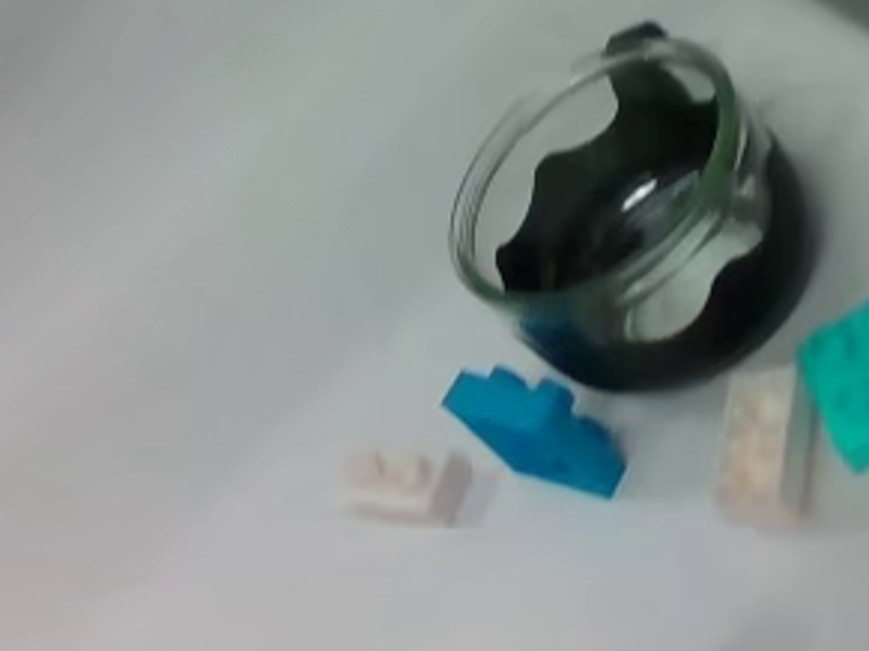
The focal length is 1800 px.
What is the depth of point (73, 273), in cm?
60.0
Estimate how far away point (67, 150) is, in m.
0.655
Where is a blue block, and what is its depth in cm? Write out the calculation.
Pixel: (533, 428)
Opposite edges: (481, 375), (607, 493)
Apparent size = sqrt((607 - 481)^2 + (493 - 375)^2) = 173 px
Physical size: about 3.9 cm
Depth = focal length * physical size / apparent size = 1800 * 3.9 / 173 = 40.6 cm
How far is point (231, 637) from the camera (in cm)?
45.0
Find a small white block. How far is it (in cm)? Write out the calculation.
Pixel: (765, 416)
Opposite edges: (757, 523), (776, 369)
Apparent size = sqrt((776 - 757)^2 + (523 - 369)^2) = 155 px
Physical size: about 3.3 cm
Depth = focal length * physical size / apparent size = 1800 * 3.3 / 155 = 38.3 cm
